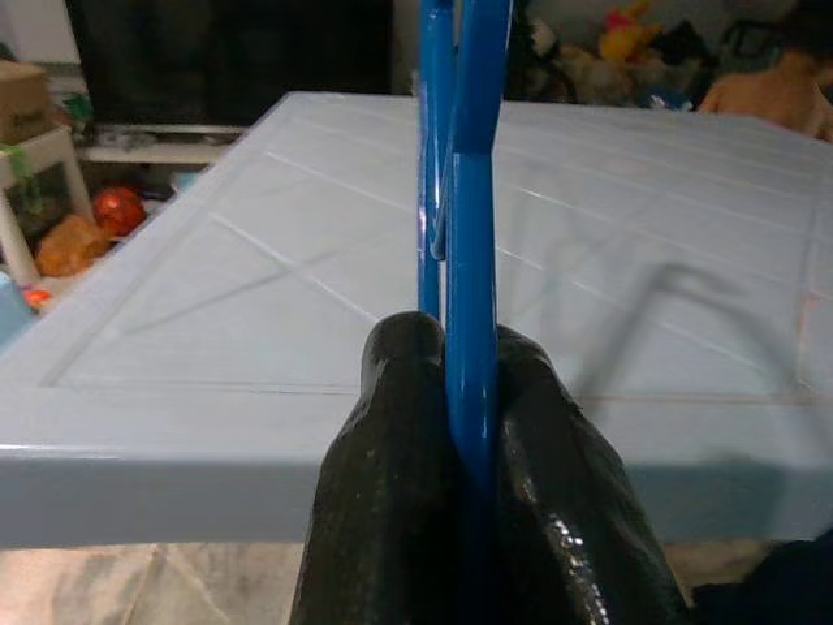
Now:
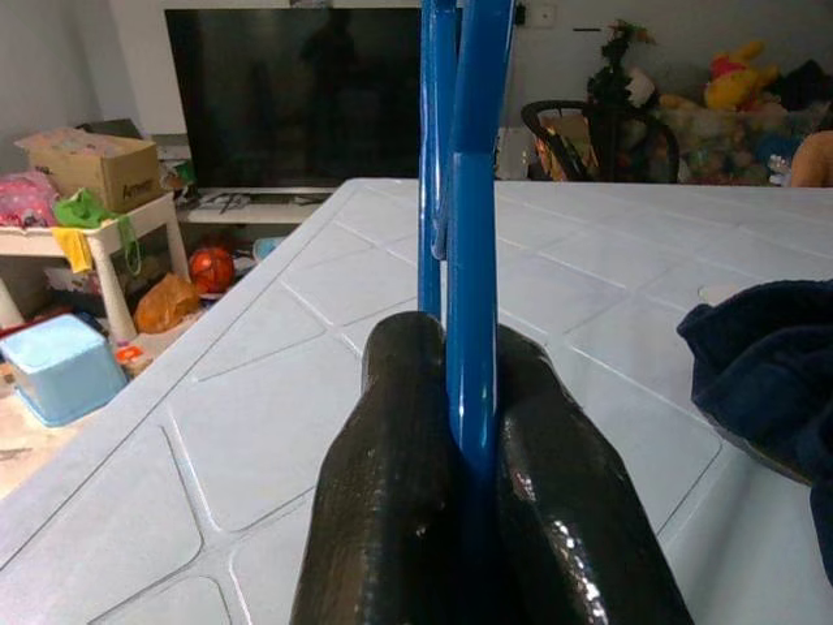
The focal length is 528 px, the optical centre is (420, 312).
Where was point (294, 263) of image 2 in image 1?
[267, 152]
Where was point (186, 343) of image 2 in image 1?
[199, 198]
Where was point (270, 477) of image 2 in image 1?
[311, 262]
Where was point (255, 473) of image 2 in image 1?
[299, 261]
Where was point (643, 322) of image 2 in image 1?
[562, 188]
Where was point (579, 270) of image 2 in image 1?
[510, 159]
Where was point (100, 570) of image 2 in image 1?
[211, 304]
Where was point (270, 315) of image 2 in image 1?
[263, 182]
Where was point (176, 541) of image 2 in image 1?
[258, 291]
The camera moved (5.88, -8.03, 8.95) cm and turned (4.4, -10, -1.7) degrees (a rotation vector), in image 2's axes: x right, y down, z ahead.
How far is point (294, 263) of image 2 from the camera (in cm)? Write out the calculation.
In image 1: (267, 152)
Lens distortion: small
Corrected for the turn = (267, 152) rotated by (-4.4, 10, 1.7) degrees = (369, 197)
Disparity in x = 369 - 294 = 75 px
Pixels from centre = 369 - 420 = -51 px
Depth = (focal length * move right - pixels from centre * move ahead) / disparity = (528 * 5.88 - (-51) * 8.95) / 75 = (3104.64 - (-456.45)) / 75 = 3561.09 / 75 = 47.5 cm
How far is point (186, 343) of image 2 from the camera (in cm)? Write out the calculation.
In image 1: (199, 198)
Lens distortion: small
Corrected for the turn = (199, 198) rotated by (-4.4, 10, 1.7) degrees = (306, 240)
Disparity in x = 306 - 186 = 120 px
Pixels from centre = 306 - 420 = -114 px
Depth = (focal length * move right - pixels from centre * move ahead) / disparity = (528 * 5.88 - (-114) * 8.95) / 120 = (3104.64 - (-1020.3)) / 120 = 4124.94 / 120 = 34.4 cm
